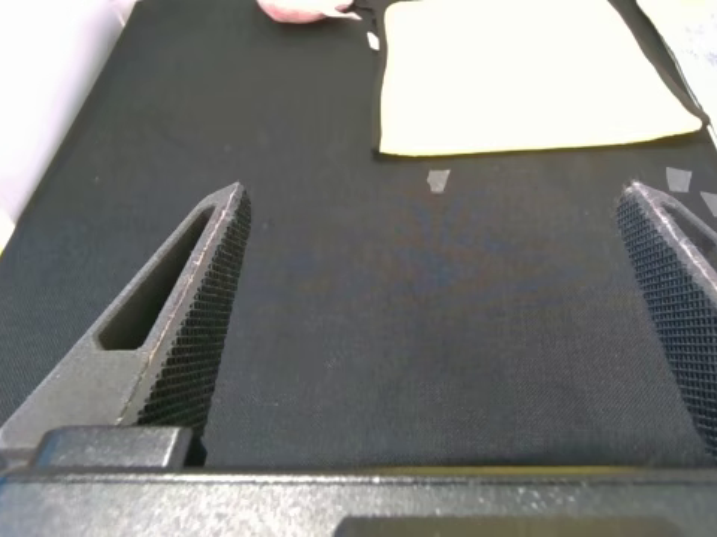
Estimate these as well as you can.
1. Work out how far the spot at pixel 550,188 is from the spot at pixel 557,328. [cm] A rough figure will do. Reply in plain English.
Between the spot at pixel 550,188 and the spot at pixel 557,328, the distance is 15 centimeters.
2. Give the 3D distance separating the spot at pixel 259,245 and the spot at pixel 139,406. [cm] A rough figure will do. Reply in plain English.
Straight-line distance, the spot at pixel 259,245 to the spot at pixel 139,406: 33 centimeters.
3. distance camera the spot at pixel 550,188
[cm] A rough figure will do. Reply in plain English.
From the viewpoint of this photo, the spot at pixel 550,188 is 42 centimeters away.
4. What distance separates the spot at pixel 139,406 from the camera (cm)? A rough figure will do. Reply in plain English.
In camera coordinates, the spot at pixel 139,406 has a depth of 7 centimeters.
